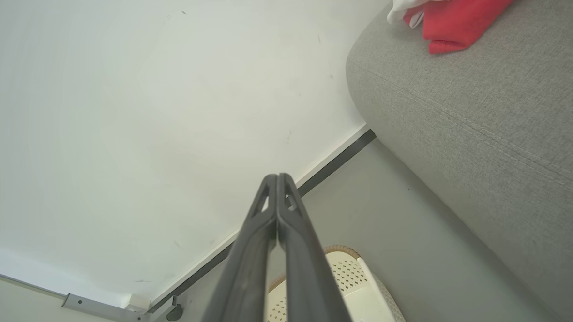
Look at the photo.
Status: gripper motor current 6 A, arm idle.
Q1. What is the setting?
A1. Indoors, beside a white wall.

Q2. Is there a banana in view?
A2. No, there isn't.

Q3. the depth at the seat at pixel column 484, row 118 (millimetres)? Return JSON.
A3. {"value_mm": 224}

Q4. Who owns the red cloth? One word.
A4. Unknown

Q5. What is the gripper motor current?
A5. The gripper motor current is 6 A.

